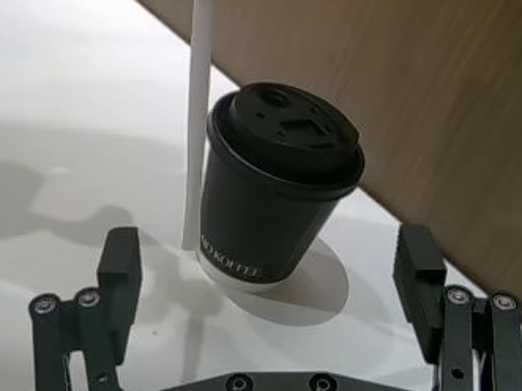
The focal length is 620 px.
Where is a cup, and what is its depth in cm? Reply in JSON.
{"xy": [284, 160], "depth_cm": 31.3}
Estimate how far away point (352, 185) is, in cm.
32.2
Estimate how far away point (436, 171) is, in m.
0.448
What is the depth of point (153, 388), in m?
0.303
